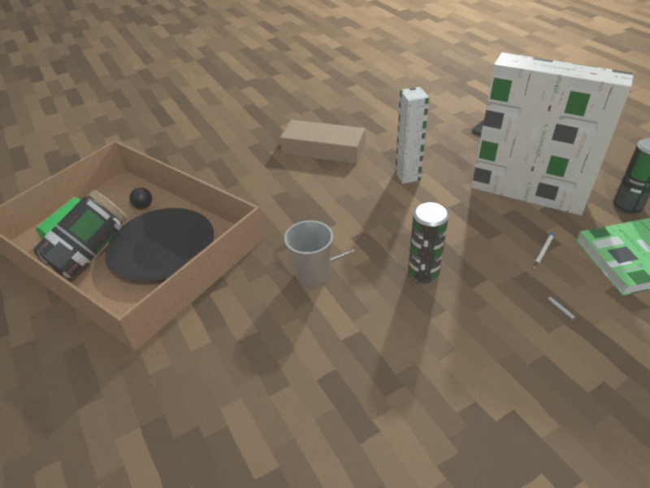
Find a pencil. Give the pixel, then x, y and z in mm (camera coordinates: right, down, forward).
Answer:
[544,249], at (379, 9, 903)

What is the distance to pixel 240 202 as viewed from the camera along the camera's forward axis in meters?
0.931

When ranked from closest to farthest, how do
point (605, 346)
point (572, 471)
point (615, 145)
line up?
1. point (572, 471)
2. point (605, 346)
3. point (615, 145)

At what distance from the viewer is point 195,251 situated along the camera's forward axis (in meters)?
0.928

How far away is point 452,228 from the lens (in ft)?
3.150

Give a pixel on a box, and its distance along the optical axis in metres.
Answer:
[323,141], 1.114 metres

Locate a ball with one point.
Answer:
[140,198]

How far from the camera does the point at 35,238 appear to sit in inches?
38.79

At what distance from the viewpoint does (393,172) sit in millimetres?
1096

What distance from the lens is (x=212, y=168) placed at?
113.2cm

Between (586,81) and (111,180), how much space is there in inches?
36.11

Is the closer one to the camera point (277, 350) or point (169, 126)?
point (277, 350)

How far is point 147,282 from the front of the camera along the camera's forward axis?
2.921ft

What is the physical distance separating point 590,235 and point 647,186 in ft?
0.464

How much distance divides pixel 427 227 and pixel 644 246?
0.395 m

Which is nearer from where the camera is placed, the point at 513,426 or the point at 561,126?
the point at 513,426

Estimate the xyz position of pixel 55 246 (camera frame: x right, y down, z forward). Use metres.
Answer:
(-0.436, 0.005, 0.848)

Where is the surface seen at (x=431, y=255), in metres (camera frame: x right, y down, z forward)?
(0.167, 0.018, 0.817)

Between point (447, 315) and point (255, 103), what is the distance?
790 millimetres

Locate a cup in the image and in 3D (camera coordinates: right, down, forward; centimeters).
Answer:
(309, 241), at (-2.5, -0.5, 87.6)

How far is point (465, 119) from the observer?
1.234 meters
